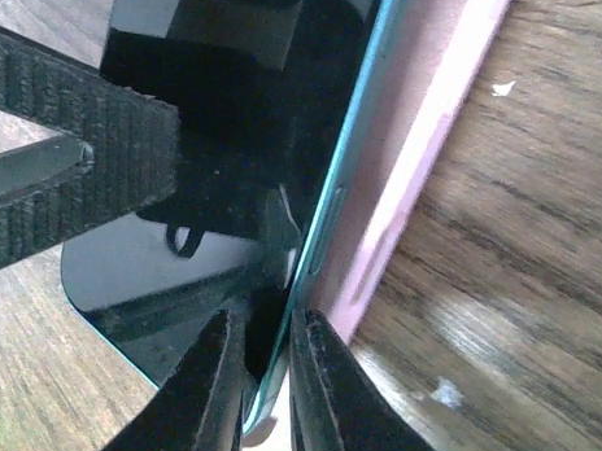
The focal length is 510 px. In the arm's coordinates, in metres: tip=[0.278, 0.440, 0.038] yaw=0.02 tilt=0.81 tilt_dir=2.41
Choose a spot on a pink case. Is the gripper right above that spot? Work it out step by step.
Pink case: pixel (430, 106)
Spot straight below the gripper: (273, 338)
Offset right in the image ~ 0.027 m
Offset up in the image ~ 0.043 m
Image right, in the arm's axes = (cos(yaw), sin(yaw)) = (cos(0.02), sin(0.02)) = (1.000, 0.020)
Image up, in the arm's axes = (-sin(yaw), cos(yaw)) = (-0.020, 1.000)
Move = offset right * image right + offset up * image up = 0.027 * (1.000, 0.020) + 0.043 * (-0.020, 1.000) = (0.026, 0.044) m
Goal = tip + move = (0.278, 0.440) + (0.026, 0.044) = (0.304, 0.484) m
Length of the move = sqrt(0.026**2 + 0.044**2) = 0.051 m
Lined up (within 0.02 m)? 0.051 >= 0.02, so no
